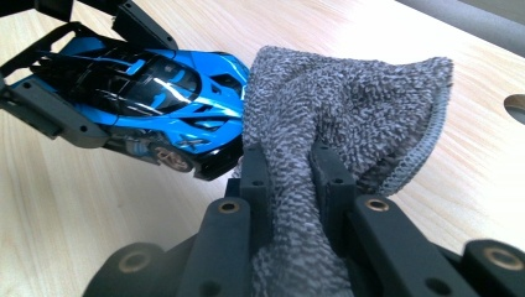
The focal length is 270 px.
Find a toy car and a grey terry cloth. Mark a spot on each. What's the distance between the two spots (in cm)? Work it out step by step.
Toy car: pixel (159, 95), depth ≈ 13.1 cm
Grey terry cloth: pixel (363, 105), depth ≈ 12.2 cm
Offset across the image ≈ 9.6 cm
Depth offset = 13.1 − 12.2 = 0.9 cm
Straight-line distance = √(offset across the image² + depth offset²) = √(9.6² + 0.9²) = 9.6 cm
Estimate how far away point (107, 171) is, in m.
0.233
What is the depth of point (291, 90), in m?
0.121
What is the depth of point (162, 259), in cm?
5.7
